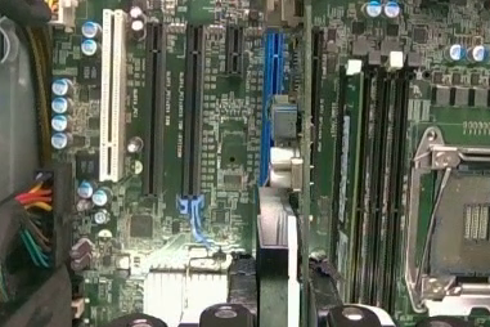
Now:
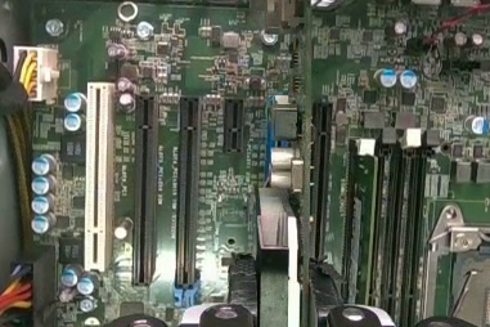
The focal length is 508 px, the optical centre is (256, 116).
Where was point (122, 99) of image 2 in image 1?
[134, 25]
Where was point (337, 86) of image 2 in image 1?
[328, 18]
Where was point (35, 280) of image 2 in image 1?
[55, 186]
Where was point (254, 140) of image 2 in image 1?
[252, 67]
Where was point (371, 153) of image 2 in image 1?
[357, 72]
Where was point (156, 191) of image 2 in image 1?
[164, 112]
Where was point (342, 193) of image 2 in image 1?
[333, 116]
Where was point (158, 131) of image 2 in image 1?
[166, 58]
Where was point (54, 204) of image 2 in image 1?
[71, 124]
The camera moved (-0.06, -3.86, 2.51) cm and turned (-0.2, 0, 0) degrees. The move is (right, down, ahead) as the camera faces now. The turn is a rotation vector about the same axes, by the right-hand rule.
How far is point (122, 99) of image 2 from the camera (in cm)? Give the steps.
In image 1: (134, 25)
Lens distortion: small
Corrected for the turn = (134, 25) rotated by (0.2, 0, 0) degrees = (134, 23)
Shift in y = 23 - 99 = -76 px
Pixels from centre = 23 - 116 = -93 px
Depth = (focal length × move down - pixels from centre × move ahead) / shift = (508 × (-3.86) - (-93) × 2.51) / (-76) = (-1960.88 - (-233.43)) / (-76) = -1727.45 / (-76) = 22.7 cm
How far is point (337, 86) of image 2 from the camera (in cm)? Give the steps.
In image 1: (328, 18)
Lens distortion: small
Corrected for the turn = (328, 18) rotated by (0.2, 0, 0) degrees = (328, 16)
Shift in y = 16 - 86 = -70 px
Pixels from centre = 16 - 116 = -100 px
Depth = (focal length × move down - pixels from centre × move ahead) / shift = (508 × (-3.86) - (-100) × 2.51) / (-70) = (-1960.88 - (-251)) / (-70) = -1709.88 / (-70) = 24.4 cm
